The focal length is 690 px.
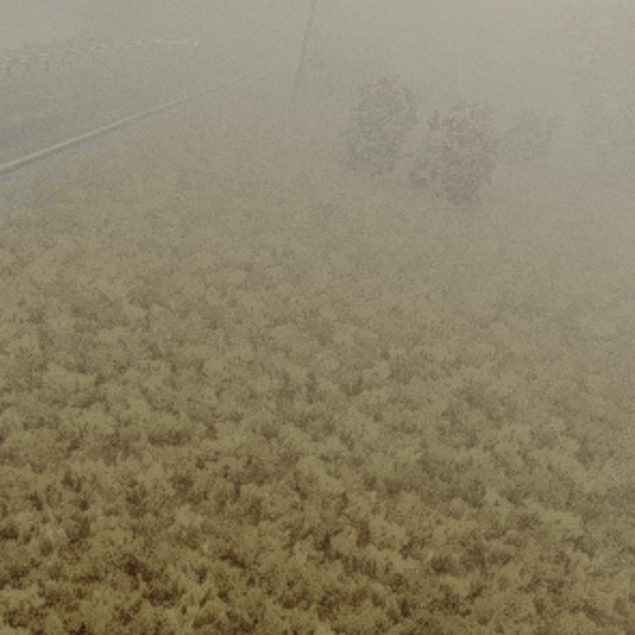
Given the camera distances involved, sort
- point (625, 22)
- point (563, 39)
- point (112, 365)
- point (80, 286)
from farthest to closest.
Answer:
point (563, 39), point (625, 22), point (80, 286), point (112, 365)

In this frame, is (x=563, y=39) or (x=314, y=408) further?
(x=563, y=39)

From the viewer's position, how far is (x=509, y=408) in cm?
1412

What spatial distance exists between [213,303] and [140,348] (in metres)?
2.86

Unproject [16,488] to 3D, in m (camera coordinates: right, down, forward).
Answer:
(-4.09, 2.31, 8.76)

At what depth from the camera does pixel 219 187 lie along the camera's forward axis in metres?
24.2

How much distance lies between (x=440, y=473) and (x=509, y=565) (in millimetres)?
2557

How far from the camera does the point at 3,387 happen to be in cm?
1143

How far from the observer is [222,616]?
24.9ft

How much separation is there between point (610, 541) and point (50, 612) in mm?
8255

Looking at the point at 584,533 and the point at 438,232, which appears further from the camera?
the point at 438,232

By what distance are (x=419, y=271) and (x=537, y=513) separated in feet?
34.8

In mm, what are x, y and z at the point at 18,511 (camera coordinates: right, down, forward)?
(-3981, 2573, 8525)

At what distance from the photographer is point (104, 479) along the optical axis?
9.02 meters

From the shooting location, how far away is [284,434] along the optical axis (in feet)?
37.8

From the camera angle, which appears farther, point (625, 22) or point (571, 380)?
point (625, 22)

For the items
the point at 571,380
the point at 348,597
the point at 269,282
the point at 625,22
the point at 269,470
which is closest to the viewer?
the point at 348,597

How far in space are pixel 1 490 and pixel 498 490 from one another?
24.8 ft

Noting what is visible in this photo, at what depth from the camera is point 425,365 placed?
1535cm
